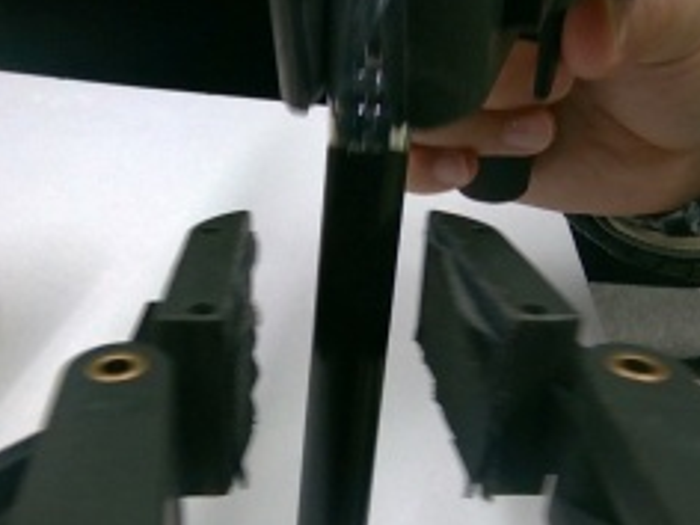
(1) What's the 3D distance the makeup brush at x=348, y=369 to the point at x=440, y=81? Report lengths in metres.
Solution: 0.04 metres
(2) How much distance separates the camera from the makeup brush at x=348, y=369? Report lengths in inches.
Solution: 4 inches
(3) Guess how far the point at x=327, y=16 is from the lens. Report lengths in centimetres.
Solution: 9 centimetres
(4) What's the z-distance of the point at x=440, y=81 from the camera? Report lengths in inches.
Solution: 4 inches
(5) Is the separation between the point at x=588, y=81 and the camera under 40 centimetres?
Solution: yes
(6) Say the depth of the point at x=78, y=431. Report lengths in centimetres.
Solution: 6 centimetres
